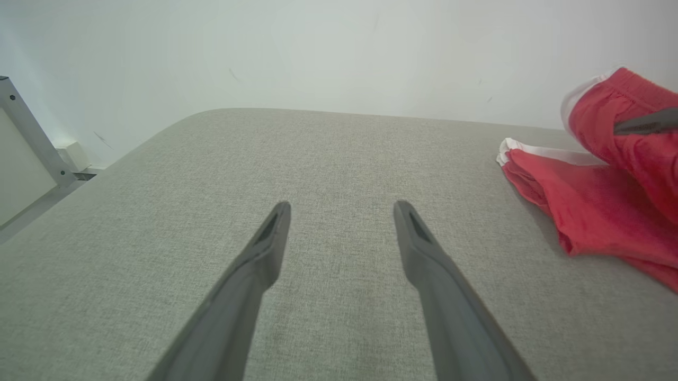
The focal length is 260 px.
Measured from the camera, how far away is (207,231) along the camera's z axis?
8.88 inches

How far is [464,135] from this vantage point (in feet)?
1.222

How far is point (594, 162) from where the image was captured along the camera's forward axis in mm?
270

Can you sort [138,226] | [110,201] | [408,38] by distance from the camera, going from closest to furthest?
1. [138,226]
2. [110,201]
3. [408,38]

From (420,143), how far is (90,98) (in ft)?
2.912

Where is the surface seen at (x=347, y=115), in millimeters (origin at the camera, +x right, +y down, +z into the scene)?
(15, -146, 436)

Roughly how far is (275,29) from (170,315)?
23.15 inches

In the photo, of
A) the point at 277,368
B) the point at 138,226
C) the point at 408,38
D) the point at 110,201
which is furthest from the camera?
the point at 408,38

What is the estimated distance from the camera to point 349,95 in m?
0.612

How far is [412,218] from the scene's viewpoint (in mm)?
100

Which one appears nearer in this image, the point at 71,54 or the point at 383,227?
the point at 383,227

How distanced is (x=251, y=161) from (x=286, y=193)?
0.083 meters

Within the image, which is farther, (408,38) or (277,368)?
(408,38)

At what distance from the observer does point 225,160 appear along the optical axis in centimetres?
31.4

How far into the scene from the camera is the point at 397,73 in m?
0.575

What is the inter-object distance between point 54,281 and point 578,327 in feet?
1.267

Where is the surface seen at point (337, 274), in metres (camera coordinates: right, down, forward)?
(-0.001, 0.056, 0.195)

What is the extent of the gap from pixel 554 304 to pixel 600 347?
0.034 meters

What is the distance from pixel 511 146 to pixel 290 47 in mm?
498

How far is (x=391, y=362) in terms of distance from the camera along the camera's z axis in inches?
6.03

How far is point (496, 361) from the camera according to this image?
0.054 meters

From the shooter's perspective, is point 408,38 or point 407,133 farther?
point 408,38

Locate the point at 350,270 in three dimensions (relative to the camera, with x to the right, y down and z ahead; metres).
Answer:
(0.009, 0.054, 0.197)
